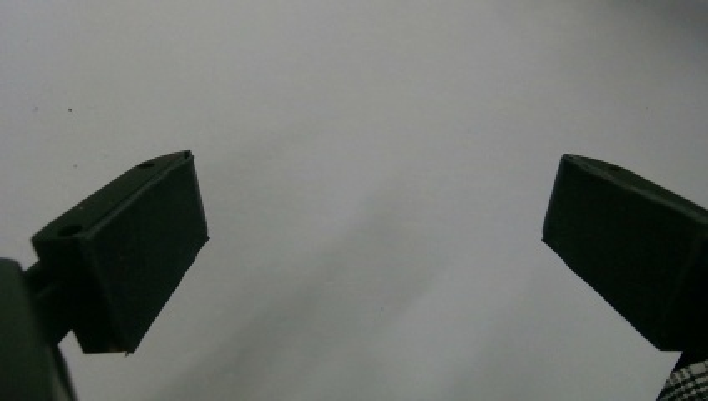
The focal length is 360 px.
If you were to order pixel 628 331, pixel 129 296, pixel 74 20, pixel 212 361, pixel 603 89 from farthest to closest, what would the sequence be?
pixel 603 89
pixel 74 20
pixel 628 331
pixel 212 361
pixel 129 296

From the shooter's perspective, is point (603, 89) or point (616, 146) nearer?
point (616, 146)

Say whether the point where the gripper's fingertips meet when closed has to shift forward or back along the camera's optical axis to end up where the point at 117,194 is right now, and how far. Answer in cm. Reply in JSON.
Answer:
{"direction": "back", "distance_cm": 3.9}

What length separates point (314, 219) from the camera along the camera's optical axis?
0.173m

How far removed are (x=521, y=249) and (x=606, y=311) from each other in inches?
1.84

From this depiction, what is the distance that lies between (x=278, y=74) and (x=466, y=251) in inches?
5.87

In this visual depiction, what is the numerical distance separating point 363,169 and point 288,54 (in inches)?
3.84

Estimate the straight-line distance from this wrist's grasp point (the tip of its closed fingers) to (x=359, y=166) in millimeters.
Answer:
86

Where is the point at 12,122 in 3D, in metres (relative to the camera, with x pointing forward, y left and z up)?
(0.175, 0.166, 0.038)

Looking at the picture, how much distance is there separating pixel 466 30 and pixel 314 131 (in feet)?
0.517

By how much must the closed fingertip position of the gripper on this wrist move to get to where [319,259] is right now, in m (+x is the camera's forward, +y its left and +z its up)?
(0.055, 0.020, -0.031)

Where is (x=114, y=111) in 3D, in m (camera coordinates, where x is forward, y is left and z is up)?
(0.188, 0.125, 0.047)

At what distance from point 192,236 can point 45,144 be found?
0.473ft

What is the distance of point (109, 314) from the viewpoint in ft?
0.200

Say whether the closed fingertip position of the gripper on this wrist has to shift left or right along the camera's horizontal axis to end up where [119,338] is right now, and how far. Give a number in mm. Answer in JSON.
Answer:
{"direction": "left", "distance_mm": 46}

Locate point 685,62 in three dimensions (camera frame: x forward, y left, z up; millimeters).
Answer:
(294, -270, 113)

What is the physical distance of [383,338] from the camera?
15.0 centimetres

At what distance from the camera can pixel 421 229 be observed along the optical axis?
0.178 m

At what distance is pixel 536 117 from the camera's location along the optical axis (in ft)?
0.765

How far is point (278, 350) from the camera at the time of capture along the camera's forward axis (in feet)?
0.465

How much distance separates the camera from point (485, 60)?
0.257m

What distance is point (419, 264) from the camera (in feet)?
0.553

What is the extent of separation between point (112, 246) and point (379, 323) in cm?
11.4

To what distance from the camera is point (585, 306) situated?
0.170 meters

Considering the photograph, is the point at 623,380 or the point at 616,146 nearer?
the point at 623,380

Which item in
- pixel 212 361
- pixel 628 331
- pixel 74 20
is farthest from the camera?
pixel 74 20
